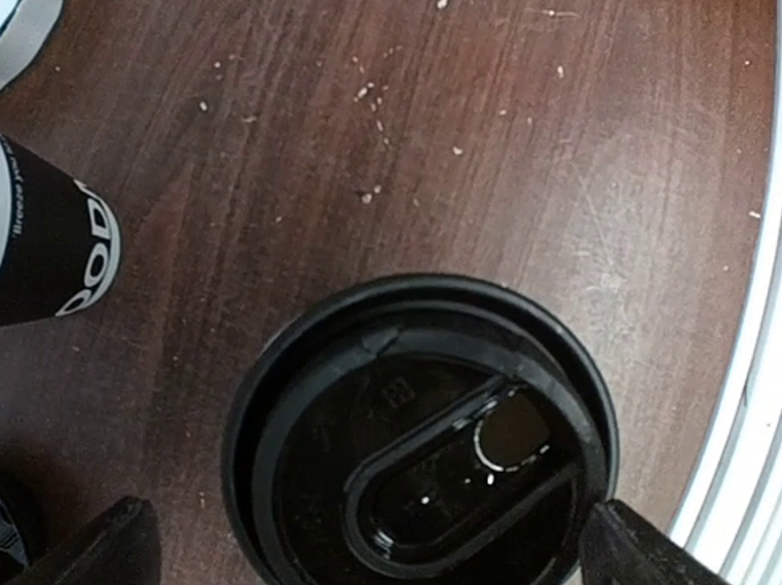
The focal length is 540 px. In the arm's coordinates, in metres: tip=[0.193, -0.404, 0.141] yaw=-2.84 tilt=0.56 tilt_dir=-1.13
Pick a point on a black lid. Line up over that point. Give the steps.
Black lid: pixel (421, 451)
Where the gripper would land: (375, 527)
Error right in the image ≈ 0.009 m
Error up in the image ≈ 0.017 m
Image right, in the arm's axes = (cos(yaw), sin(yaw)) = (cos(-2.84), sin(-2.84)) = (-0.955, -0.297)
Image up, in the arm's axes = (-sin(yaw), cos(yaw)) = (0.297, -0.955)
Move = error right × image right + error up × image up = 0.009 × (-0.955, -0.297) + 0.017 × (0.297, -0.955) = (-0.004, -0.019) m
Goal = tip + move = (0.193, -0.404) + (-0.004, -0.019) = (0.189, -0.423) m
Length of the move = √((-0.004)² + (-0.019)²) = 0.019 m
Lined up before moving (within 0.02 m)? 0.019 < 0.02, so yes
